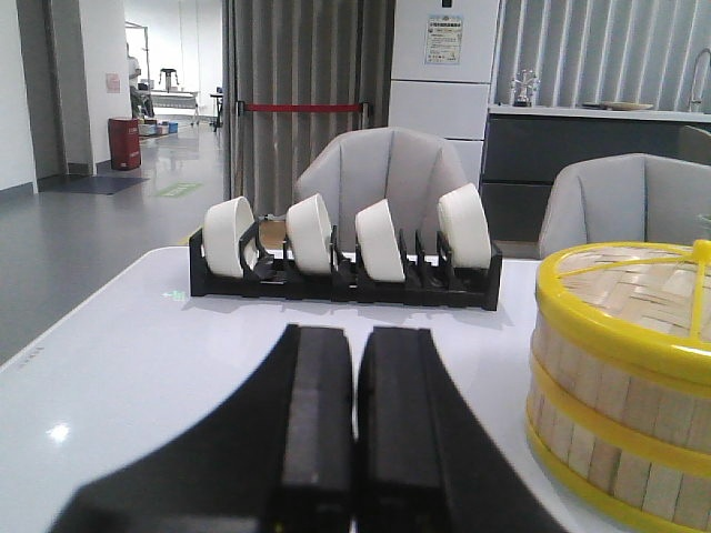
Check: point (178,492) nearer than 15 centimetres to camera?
yes
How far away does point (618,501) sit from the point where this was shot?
Approximately 36.5 centimetres.
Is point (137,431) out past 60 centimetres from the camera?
no
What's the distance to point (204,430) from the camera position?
Roughly 8.4 centimetres.
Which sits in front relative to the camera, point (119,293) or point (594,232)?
Point (119,293) is closer to the camera.
